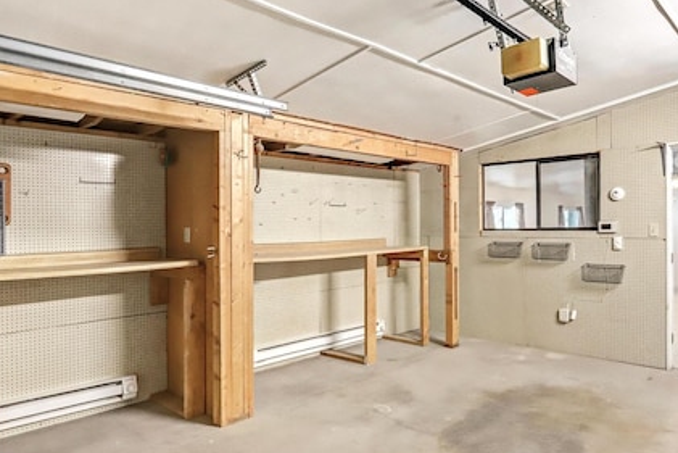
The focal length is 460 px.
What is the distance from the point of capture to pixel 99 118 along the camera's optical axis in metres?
2.93

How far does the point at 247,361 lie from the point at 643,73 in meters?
3.65

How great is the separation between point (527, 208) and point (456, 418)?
8.46m

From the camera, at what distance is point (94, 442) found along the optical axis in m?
2.86

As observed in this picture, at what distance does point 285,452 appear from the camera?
263 cm

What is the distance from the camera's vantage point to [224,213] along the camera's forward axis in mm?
3026

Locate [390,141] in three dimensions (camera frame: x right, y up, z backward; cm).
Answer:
(50, 79, -427)

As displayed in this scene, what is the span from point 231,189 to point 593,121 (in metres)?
3.59

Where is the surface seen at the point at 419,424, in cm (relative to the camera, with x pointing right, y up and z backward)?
(54, -131, -296)

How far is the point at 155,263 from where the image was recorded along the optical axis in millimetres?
2977

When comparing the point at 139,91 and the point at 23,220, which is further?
the point at 23,220

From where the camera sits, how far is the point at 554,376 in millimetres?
3836

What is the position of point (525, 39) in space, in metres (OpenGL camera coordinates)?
(0.96, 0.95, -2.28)

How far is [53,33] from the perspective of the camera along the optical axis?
7.26 ft

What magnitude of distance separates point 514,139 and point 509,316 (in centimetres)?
196

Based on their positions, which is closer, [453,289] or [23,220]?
[23,220]

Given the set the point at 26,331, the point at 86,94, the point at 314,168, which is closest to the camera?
the point at 86,94

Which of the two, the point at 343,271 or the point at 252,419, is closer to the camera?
the point at 252,419

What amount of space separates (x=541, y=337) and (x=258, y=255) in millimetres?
3107

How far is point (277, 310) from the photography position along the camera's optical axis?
4424mm

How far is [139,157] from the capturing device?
359cm

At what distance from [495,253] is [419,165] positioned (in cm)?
141

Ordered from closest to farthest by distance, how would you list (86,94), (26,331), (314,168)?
(86,94) → (26,331) → (314,168)
